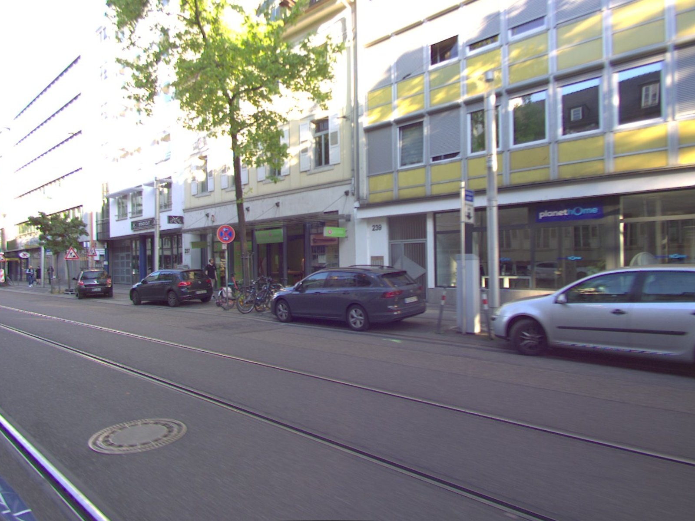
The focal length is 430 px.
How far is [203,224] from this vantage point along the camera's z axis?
23.6 meters

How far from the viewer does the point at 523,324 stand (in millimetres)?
7356

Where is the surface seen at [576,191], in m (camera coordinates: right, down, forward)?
(6.01, -1.77, 11.63)

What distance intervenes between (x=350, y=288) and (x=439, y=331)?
2.22 metres

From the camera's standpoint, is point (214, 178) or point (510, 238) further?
point (214, 178)

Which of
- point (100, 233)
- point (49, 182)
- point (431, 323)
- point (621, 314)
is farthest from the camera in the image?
point (49, 182)

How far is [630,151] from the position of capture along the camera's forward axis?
11.1 m

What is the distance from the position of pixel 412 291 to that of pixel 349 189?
7.86 metres

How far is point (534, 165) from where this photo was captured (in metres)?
12.6

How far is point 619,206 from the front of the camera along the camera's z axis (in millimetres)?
11428

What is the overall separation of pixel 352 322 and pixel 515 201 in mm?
6116

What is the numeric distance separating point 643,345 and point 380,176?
1106 centimetres

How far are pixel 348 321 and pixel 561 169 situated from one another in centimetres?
722

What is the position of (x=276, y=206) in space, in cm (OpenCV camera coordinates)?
(-324, -241, 1953)

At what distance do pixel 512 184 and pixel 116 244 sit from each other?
32512 millimetres

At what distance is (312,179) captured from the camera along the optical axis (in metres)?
18.3

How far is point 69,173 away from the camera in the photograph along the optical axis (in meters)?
37.3

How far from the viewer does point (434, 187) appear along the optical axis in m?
14.6

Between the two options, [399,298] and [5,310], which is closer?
[399,298]

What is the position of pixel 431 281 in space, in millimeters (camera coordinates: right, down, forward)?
(2843, 687, 14744)

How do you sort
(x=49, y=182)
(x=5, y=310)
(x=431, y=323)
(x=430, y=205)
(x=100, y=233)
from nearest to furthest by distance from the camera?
1. (x=431, y=323)
2. (x=430, y=205)
3. (x=5, y=310)
4. (x=100, y=233)
5. (x=49, y=182)

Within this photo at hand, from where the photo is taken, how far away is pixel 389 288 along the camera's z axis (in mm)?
9716

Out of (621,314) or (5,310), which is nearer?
(621,314)
